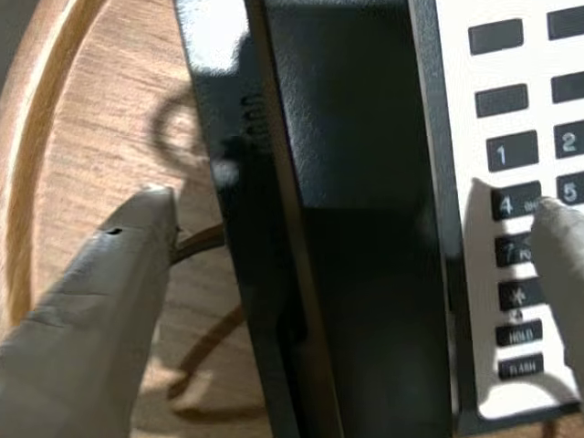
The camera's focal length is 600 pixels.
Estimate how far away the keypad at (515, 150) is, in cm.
18.0
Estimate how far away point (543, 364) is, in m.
0.20
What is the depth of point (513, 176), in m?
0.18
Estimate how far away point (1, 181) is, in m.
0.22
